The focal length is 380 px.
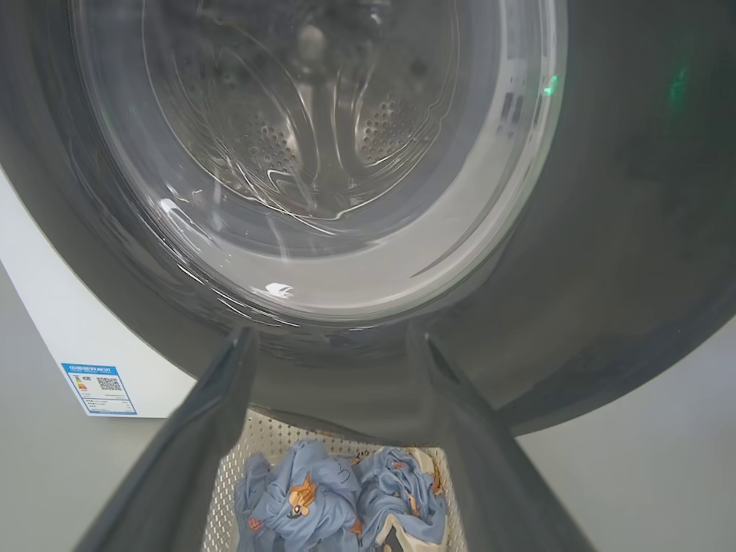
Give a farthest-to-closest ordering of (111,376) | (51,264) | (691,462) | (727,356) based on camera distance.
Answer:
(727,356)
(691,462)
(111,376)
(51,264)

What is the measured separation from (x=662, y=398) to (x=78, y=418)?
0.95 metres

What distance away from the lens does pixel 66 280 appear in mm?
352

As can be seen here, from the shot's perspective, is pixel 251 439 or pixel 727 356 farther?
pixel 727 356

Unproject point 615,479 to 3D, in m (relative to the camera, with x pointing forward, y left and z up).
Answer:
(0.564, -0.356, -0.294)

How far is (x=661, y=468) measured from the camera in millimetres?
588

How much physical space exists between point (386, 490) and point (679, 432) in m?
0.55

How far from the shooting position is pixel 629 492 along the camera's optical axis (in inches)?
21.68

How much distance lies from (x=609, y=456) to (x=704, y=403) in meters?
0.28

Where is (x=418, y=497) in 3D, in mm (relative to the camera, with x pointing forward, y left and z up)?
(400, -53, -231)

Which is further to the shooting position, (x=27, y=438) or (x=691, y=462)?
(x=691, y=462)

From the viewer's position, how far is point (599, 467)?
0.58 meters

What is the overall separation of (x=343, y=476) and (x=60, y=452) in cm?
37.5

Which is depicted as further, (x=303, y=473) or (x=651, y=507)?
(x=651, y=507)

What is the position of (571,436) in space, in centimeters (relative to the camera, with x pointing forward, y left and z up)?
(61.1, -31.7, -25.1)

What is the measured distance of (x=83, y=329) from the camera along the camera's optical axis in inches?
15.45

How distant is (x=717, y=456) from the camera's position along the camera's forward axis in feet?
2.03

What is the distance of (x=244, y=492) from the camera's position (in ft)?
1.42

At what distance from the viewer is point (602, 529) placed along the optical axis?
503 millimetres

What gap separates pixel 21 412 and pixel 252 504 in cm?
36.5

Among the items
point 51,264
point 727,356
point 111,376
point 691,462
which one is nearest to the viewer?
point 51,264

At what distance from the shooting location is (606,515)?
1.700 ft

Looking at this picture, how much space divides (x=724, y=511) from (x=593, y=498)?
198 mm
